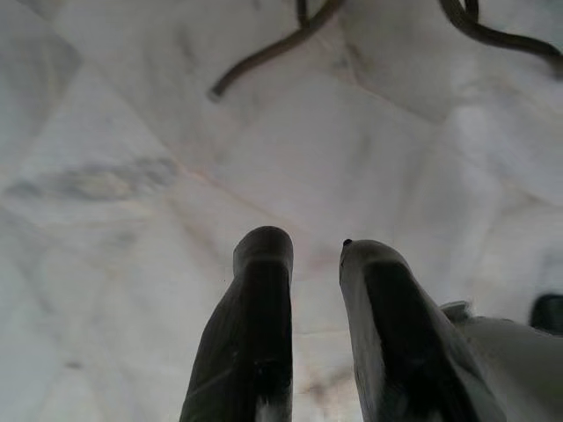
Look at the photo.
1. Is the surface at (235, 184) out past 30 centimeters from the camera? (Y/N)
Y
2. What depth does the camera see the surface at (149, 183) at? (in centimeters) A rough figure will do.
It's about 70 centimeters away.
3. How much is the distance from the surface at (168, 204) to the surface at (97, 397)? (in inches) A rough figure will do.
Approximately 15 inches.
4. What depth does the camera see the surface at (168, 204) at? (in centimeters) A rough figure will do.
Roughly 67 centimeters from the viewpoint.
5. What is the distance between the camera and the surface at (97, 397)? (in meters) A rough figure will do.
Its depth is about 0.67 meters.
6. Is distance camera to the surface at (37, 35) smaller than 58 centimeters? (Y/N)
N
